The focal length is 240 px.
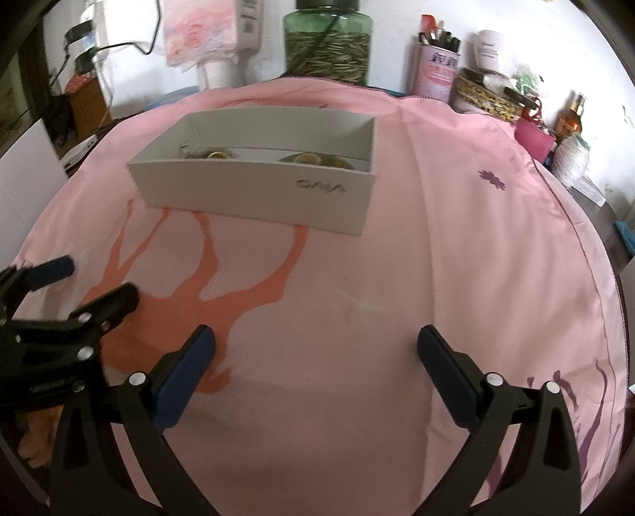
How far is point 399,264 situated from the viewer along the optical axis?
5.50 inches

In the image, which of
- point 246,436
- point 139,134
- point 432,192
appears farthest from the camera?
point 139,134

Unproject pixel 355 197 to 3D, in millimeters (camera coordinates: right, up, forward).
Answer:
(22, 34, 129)

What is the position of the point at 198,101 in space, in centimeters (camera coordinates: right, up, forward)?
(-16.6, 22.4, 26.4)

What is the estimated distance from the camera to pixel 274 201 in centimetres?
14.4

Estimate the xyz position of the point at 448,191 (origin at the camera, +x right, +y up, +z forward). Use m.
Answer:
(0.114, 0.059, 0.182)

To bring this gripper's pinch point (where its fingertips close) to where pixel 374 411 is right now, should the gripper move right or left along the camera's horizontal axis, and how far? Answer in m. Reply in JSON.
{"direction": "right", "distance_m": 0.025}

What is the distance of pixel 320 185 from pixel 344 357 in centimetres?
9.0

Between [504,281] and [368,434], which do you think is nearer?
[368,434]

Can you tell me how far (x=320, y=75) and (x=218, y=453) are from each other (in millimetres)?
372

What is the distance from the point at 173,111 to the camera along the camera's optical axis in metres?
0.276

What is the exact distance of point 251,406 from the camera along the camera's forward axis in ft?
0.308

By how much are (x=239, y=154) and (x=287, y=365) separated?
19.3 cm

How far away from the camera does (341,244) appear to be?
5.85 inches

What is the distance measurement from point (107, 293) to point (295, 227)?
0.124 metres

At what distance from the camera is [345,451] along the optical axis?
0.082 metres

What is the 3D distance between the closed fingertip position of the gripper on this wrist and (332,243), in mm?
52

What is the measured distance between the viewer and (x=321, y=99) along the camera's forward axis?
0.258m

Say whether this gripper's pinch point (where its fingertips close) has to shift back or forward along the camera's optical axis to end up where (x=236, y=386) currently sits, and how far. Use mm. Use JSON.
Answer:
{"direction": "back", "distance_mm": 30}

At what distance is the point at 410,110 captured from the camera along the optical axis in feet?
0.879

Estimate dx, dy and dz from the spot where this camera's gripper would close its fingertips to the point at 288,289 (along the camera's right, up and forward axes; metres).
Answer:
(-0.016, 0.020, 0.002)

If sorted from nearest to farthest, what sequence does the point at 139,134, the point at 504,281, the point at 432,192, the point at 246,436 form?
the point at 246,436
the point at 504,281
the point at 432,192
the point at 139,134

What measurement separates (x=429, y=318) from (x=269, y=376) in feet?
0.286

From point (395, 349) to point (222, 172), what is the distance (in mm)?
138

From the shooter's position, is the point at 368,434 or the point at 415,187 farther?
the point at 415,187

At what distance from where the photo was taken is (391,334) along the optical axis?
115 mm

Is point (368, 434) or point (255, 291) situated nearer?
point (368, 434)
